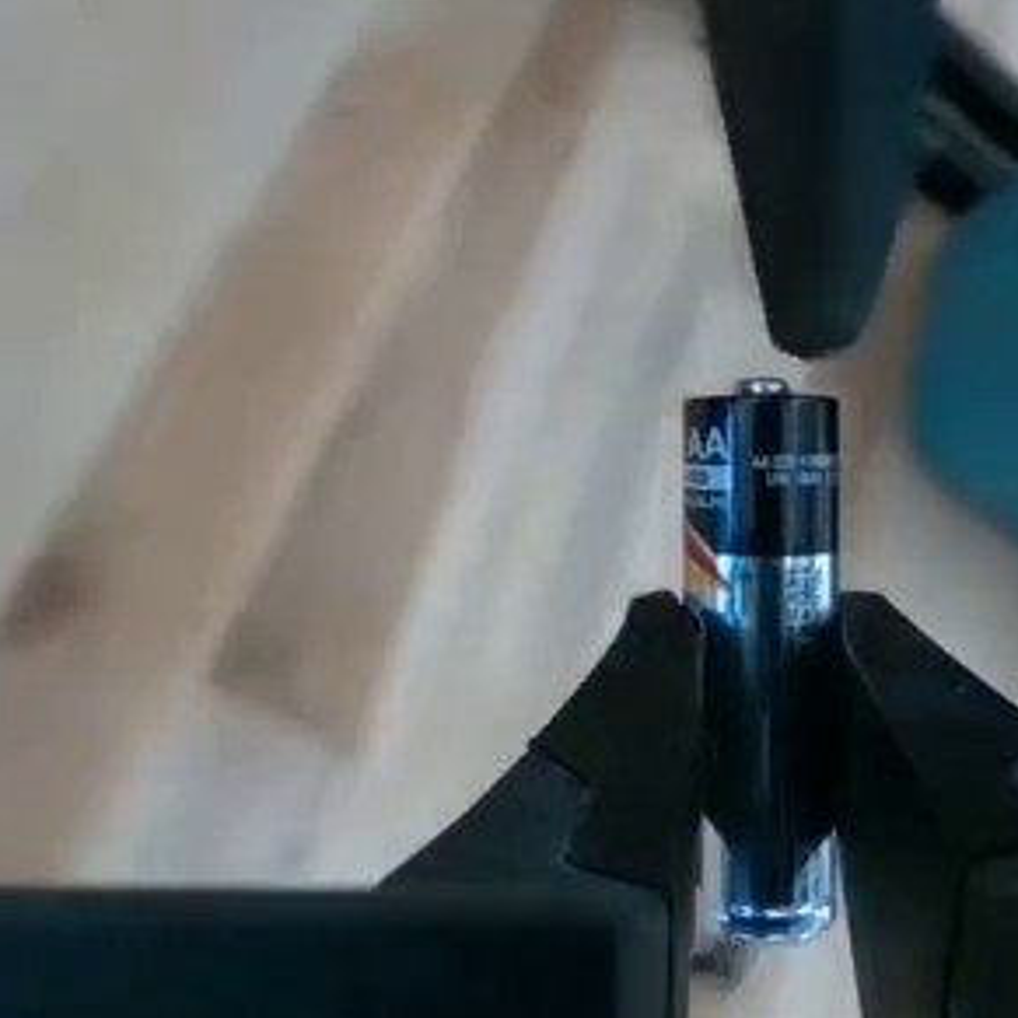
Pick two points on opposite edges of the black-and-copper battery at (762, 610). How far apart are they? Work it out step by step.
Real span: about 4.9 cm
Opposite edges: (762, 383), (762, 939)
Span in pixels = 939 - 383 = 556 px
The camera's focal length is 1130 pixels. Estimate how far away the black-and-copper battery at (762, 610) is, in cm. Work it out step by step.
Depth = focal length * real span / span in pixels = 1130 * 4.9 / 556 = 10.0 cm
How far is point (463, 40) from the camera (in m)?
0.338
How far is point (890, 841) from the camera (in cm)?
7.3
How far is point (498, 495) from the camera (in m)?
0.299
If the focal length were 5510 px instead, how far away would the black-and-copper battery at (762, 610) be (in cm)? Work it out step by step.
Depth = focal length * real span / span in pixels = 5510 * 4.9 / 556 = 48.6 cm
